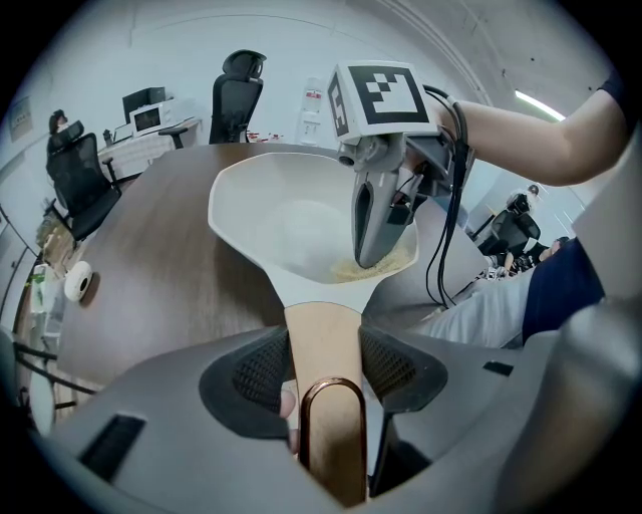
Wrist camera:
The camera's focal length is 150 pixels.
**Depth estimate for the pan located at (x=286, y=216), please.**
288 mm.

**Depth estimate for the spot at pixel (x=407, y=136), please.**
83 mm.

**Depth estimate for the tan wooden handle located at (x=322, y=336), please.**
89 mm.

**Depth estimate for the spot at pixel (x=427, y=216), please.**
493 mm.

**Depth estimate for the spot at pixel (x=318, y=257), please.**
246 mm.

